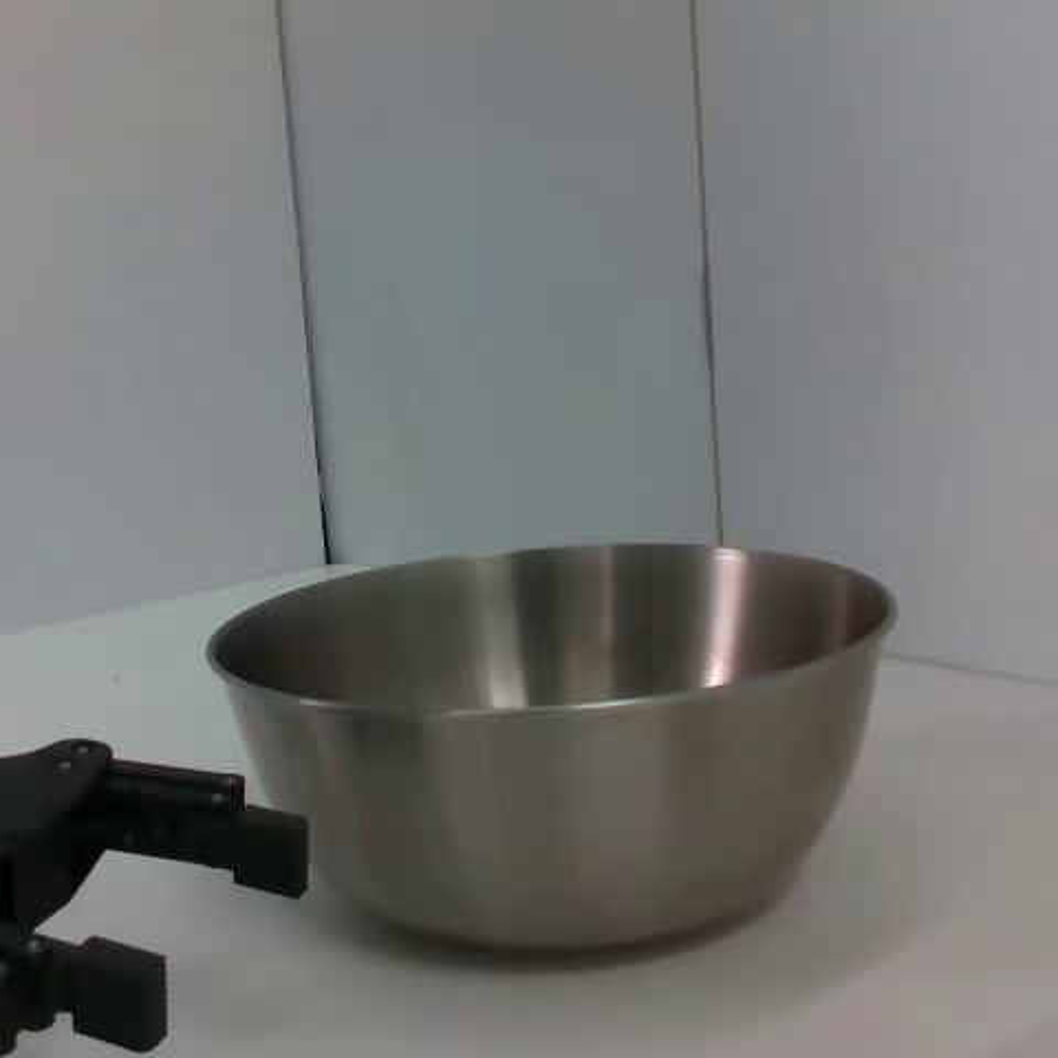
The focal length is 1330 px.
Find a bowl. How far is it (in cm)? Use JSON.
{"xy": [556, 739], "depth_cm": 34.7}
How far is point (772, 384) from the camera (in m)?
0.698
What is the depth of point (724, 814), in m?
0.366
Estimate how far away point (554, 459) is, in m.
0.846
